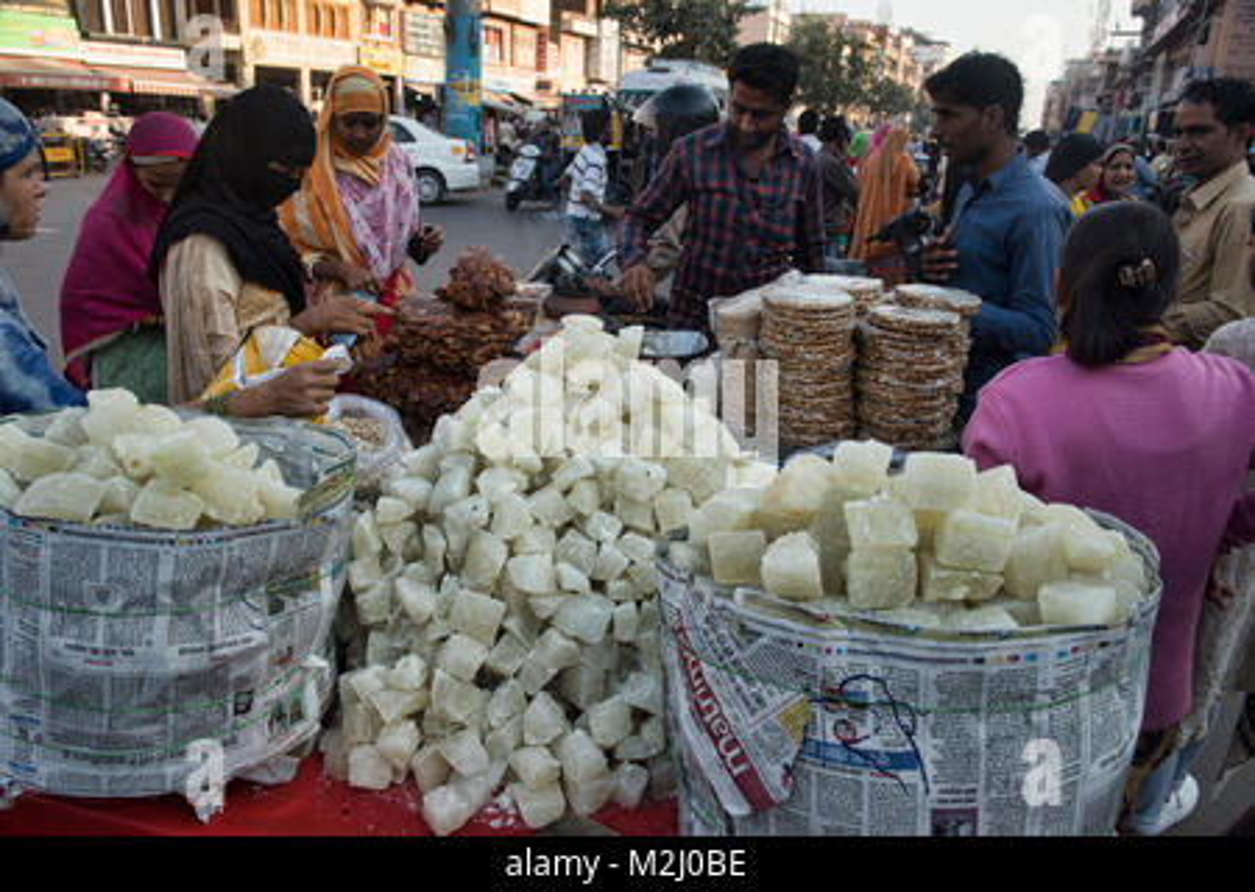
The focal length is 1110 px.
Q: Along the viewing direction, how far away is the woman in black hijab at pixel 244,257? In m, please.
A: 2.03 m
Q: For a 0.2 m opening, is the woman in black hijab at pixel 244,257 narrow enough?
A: no
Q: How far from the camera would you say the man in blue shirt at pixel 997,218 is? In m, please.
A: 2.28 m
